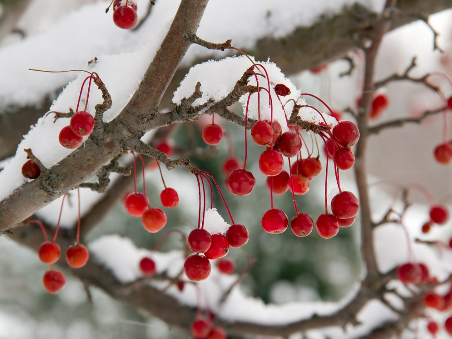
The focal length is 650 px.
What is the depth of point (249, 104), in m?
0.244
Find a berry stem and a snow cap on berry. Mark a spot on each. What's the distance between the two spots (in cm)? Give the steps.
Berry stem: at (246, 131), depth ~ 22.2 cm
Snow cap on berry: at (214, 222), depth ~ 23.8 cm
Offset across the image ~ 3.4 cm
Depth offset = 23.8 - 22.2 = 1.6 cm
Distance = sqrt(offset across the image**2 + depth offset**2) = sqrt(3.4**2 + 1.6**2) = 3.8 cm
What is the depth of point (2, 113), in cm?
33.9
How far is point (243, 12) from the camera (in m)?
0.353
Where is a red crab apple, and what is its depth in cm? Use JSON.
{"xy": [197, 267], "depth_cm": 22.5}
